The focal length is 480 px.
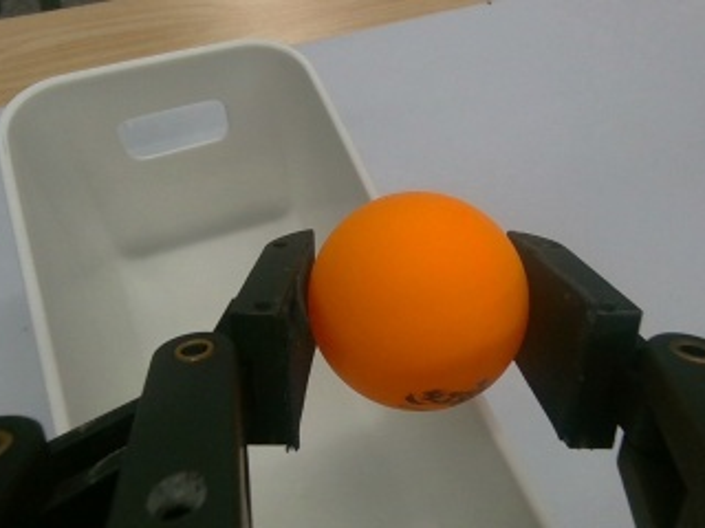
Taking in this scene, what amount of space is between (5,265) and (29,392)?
0.218 ft

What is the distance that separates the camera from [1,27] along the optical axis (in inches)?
12.76

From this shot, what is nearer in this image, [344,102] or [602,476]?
[602,476]

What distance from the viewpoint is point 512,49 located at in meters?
0.325

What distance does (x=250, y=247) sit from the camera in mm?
239

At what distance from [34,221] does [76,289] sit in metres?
0.029

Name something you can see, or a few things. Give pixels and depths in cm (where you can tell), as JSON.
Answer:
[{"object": "orange ball", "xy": [417, 300]}, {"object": "white bin", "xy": [71, 199], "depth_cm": 18.1}]

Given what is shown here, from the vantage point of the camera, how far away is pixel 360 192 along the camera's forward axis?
150 millimetres

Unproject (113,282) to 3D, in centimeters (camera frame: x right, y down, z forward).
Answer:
(-10.7, 0.8, 21.5)

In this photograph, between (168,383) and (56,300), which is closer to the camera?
(168,383)

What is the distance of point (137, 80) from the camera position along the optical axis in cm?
16.5

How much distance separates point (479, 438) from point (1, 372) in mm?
205

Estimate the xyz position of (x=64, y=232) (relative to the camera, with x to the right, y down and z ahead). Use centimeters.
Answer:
(-10.1, -1.1, 16.9)

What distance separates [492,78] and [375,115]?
0.086 metres

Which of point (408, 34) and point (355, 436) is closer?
point (355, 436)

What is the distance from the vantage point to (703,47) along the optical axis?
0.342m

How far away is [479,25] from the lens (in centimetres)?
33.3

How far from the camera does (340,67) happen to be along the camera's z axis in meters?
0.306
